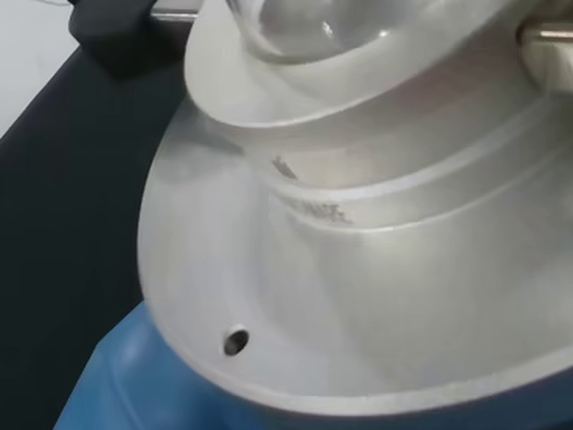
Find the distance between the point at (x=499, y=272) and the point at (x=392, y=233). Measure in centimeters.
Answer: I get 2.1 cm.
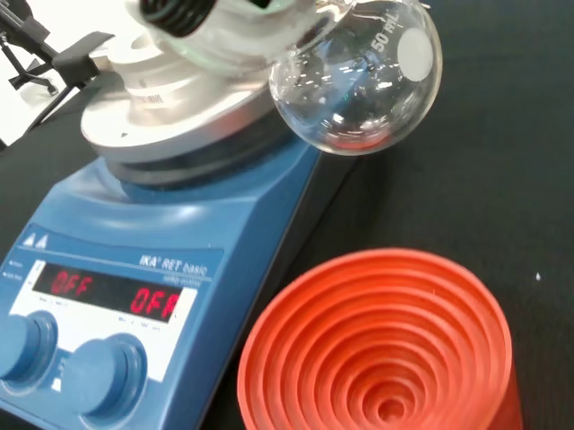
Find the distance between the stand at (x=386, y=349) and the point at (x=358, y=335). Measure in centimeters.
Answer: I get 1.2 cm.
